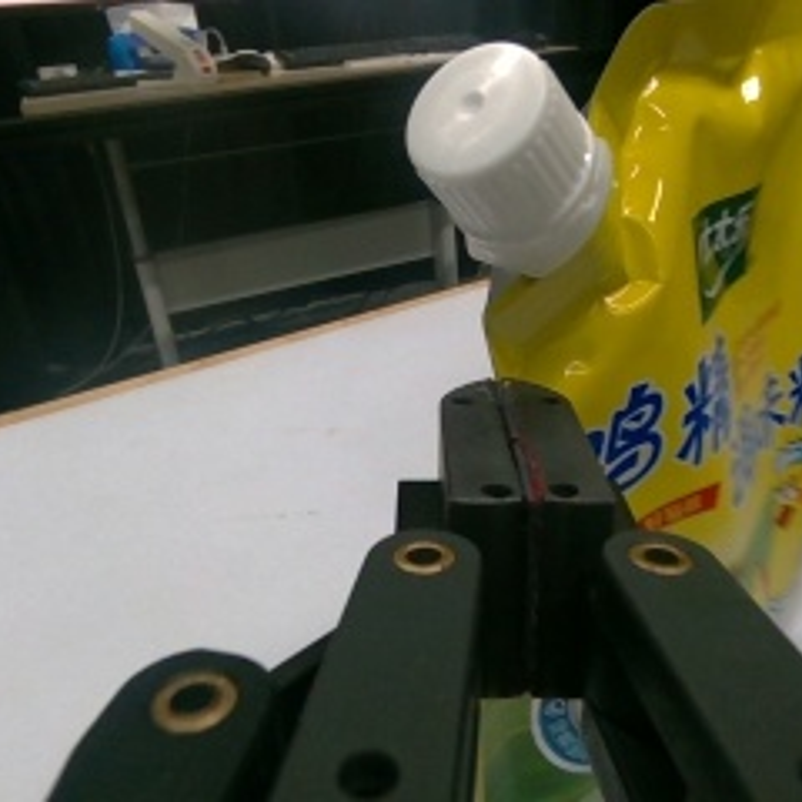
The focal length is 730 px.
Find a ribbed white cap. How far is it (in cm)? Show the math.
Position in the image: (512, 158)
Opposite edges: (445, 207), (577, 111)
Apparent size = sqrt((577 - 445)^2 + (207 - 111)^2) = 163 px
Actual size ≈ 2.4 cm
Depth = focal length * actual size / apparent size = 730 * 2.4 / 163 = 10.7 cm
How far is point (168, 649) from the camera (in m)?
0.271
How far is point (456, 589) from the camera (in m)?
0.066
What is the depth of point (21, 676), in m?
0.266
